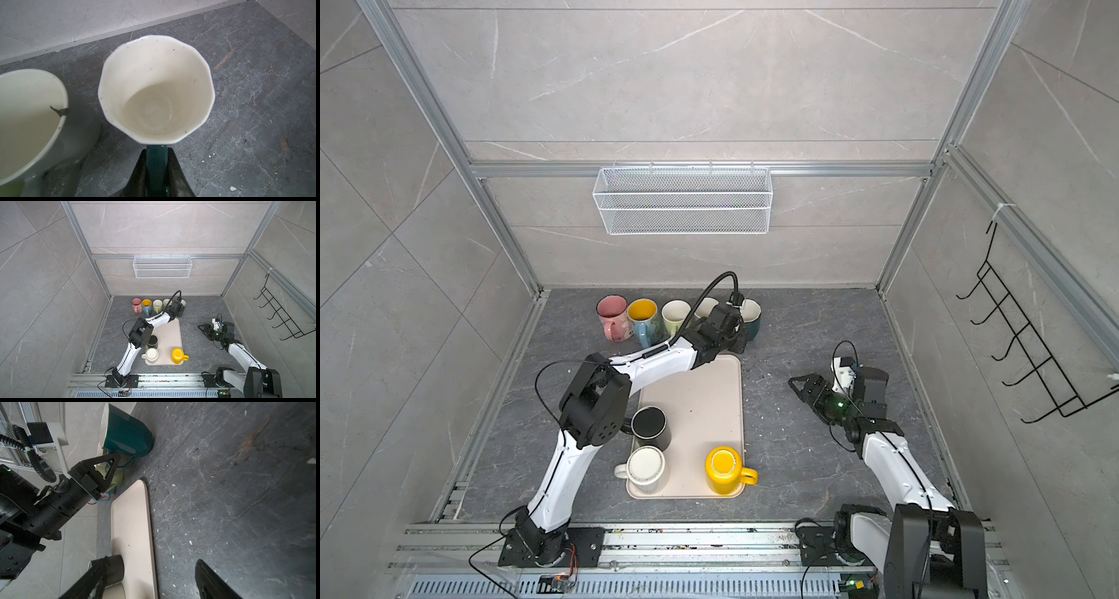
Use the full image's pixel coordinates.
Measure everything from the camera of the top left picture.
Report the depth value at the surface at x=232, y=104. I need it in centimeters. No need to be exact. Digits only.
21
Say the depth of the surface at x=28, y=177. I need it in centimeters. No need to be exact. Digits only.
7
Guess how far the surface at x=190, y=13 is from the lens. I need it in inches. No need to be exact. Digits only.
13
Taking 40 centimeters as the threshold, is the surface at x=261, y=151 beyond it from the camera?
no
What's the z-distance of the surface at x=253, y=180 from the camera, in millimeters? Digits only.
165
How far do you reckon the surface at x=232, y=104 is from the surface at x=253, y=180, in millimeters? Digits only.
112
